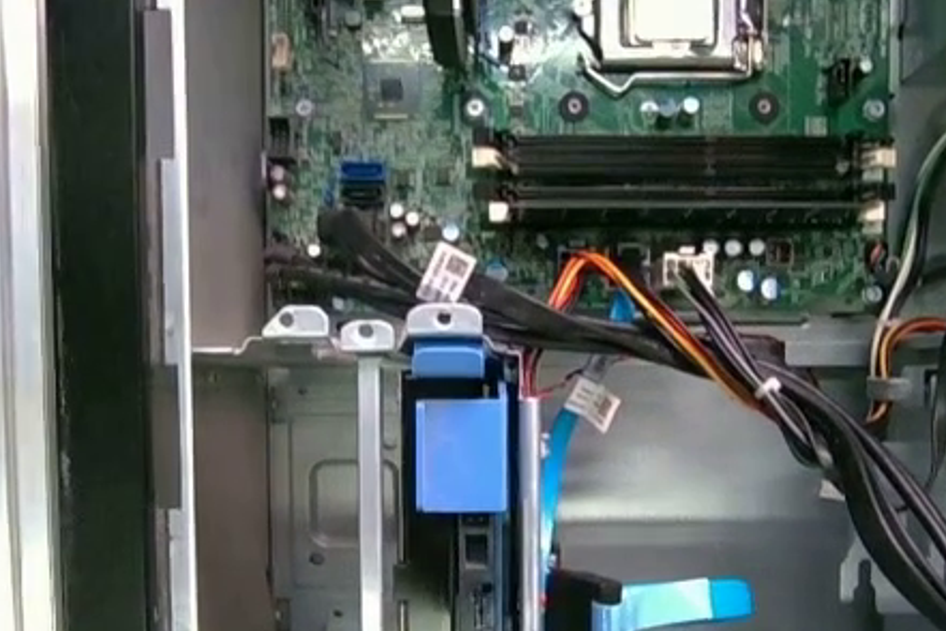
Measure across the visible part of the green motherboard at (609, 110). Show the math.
Real size ≈ 24.3 cm
Edges: (269, 110), (889, 110)
Apparent size = 889 - 269 = 620 px
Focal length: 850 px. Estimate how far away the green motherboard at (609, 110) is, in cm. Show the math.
Depth = focal length * real size / apparent size = 850 * 24.3 / 620 = 33.3 cm
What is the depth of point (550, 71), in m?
0.331
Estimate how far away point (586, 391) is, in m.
0.301
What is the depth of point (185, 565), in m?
0.187
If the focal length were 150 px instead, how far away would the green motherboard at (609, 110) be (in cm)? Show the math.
Depth = focal length * real size / apparent size = 150 * 24.3 / 620 = 5.9 cm
